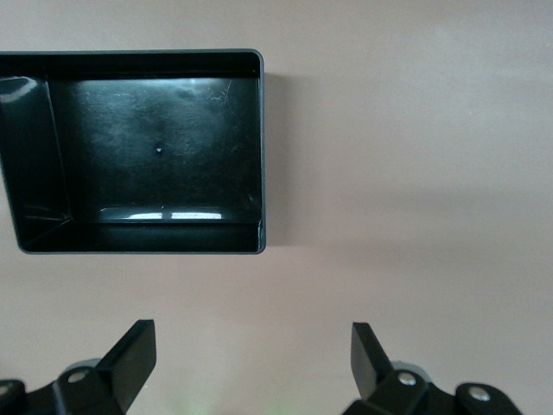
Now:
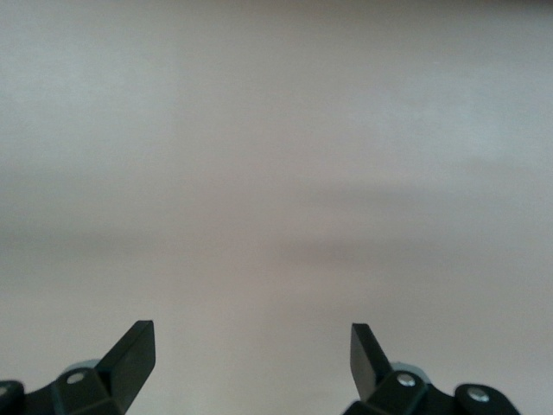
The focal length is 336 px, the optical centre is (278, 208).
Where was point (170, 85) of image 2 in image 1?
[166, 0]
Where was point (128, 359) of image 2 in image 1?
on the gripper
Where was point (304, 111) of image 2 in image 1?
[304, 24]
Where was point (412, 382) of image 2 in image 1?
on the gripper
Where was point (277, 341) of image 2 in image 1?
[280, 273]
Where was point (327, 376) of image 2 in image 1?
[332, 312]
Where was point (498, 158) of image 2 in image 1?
[527, 72]
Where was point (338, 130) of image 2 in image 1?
[341, 43]
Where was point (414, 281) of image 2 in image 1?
[426, 213]
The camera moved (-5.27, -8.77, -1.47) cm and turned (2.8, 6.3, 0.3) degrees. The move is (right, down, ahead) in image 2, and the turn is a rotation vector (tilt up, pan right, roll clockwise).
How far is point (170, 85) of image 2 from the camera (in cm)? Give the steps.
In image 1: (166, 0)
Lens distortion: small
With the camera's turn undone = (166, 0) rotated by (-2.8, -6.3, -0.3) degrees = (126, 14)
Parallax in y = 14 - 85 = -71 px
Pixels from centre = 14 - 208 = -194 px
Depth = (focal length * move down - pixels from centre * move ahead) / parallax = (336 * (-8.77) - (-194) * (-1.47)) / (-71) = (-2946.72 - 285.18) / (-71) = -3231.9 / (-71) = 45.5 cm
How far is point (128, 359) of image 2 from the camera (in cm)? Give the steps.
In image 1: it moves with the camera, so can't triangulate
Depth by eye: about 12.3 cm
